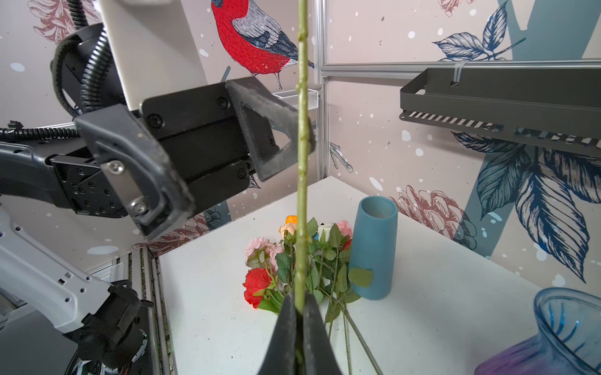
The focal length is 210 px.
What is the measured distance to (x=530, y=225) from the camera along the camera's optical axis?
477 millimetres

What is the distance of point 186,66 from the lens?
0.133 meters

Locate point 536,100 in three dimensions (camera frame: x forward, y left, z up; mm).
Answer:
(380, -427, 143)

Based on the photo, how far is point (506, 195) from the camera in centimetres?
49.5

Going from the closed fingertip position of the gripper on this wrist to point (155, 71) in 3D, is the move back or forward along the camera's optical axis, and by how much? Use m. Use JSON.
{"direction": "forward", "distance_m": 0.029}

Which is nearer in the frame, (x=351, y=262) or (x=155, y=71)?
(x=155, y=71)

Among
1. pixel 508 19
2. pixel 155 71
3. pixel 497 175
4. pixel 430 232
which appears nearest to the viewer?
pixel 155 71

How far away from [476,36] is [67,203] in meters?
0.729

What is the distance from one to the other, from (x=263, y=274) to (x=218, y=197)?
0.400 meters

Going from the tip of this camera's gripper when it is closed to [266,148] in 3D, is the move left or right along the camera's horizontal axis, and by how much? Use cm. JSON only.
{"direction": "left", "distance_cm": 2.2}

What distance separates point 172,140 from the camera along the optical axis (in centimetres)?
12.4

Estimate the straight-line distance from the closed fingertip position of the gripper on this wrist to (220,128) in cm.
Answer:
11.2

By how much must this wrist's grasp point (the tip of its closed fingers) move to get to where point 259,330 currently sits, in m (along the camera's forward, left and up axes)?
(0.347, 0.082, -0.237)

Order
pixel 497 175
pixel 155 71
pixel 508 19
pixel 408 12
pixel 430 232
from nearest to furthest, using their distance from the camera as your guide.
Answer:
pixel 155 71, pixel 508 19, pixel 497 175, pixel 408 12, pixel 430 232

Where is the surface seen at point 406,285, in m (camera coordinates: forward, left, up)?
(0.502, -0.255, -0.226)

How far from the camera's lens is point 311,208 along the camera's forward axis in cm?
77.6

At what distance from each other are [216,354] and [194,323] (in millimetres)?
91

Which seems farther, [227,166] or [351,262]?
[351,262]

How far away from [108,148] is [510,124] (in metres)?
0.485

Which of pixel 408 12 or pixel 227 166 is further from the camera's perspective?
pixel 408 12

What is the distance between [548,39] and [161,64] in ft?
2.021

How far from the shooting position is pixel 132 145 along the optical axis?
0.076 m

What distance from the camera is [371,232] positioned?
393mm

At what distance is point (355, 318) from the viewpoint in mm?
448

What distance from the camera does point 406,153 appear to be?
66.6 cm

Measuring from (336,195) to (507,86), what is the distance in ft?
1.799

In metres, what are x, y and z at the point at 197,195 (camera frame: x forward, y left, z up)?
(0.134, 0.065, -0.007)
